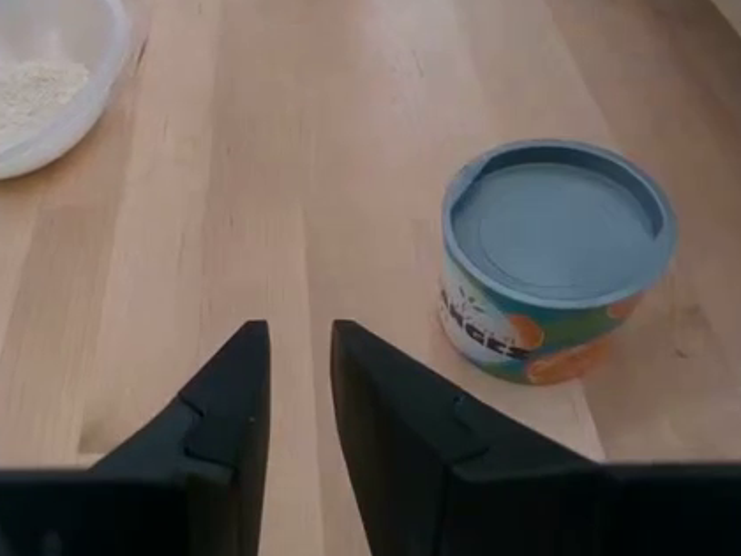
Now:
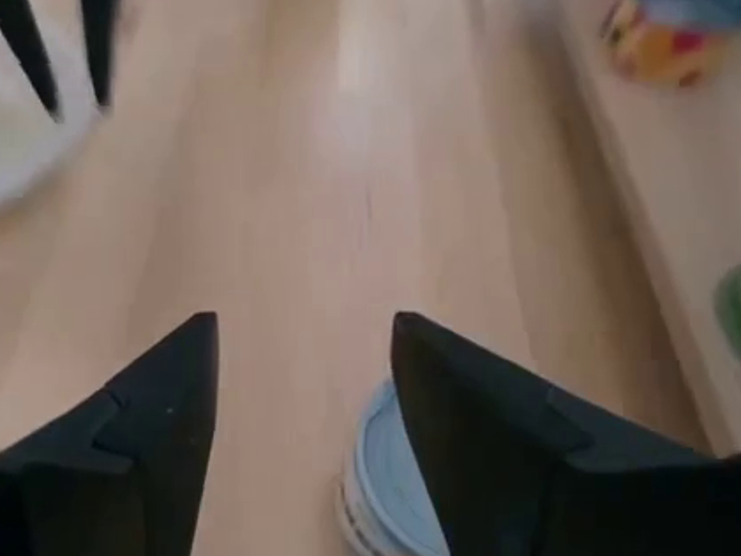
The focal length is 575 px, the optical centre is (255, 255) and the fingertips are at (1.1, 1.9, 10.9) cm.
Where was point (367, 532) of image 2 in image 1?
[477, 318]
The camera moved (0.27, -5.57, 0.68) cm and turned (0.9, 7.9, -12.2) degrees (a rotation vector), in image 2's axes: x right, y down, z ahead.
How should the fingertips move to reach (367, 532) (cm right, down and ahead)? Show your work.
Match in image 1: (477, 318)
Lens distortion: small
Corrected for the turn = (477, 318) rotated by (-0.9, -7.9, 12.2) degrees = (373, 360)
Disparity in y = 360 - 532 = -172 px
Pixels from centre = 360 - 255 = 105 px
Depth = (focal length · move down - pixels from centre · move ahead) / disparity = (575 · (-5.57) - 105 · 0.68) / (-172) = (-3202.75 - 71.4) / (-172) = -3274.15 / (-172) = 19.0 cm
Right of the camera = (x - centre x) · depth / focal length = (367 - 255) · 19.0 / 575 = 3.7 cm
Down from the camera = (y - centre y) · depth / focal length = (532 - 255) · 19.0 / 575 = 9.2 cm
Offset = (right, down, depth) - fingertips = (3.7, 9.2, 19.0) - (1.1, 1.9, 10.9) = (2.6, 7.3, 8.1) cm
Between the fingers? no
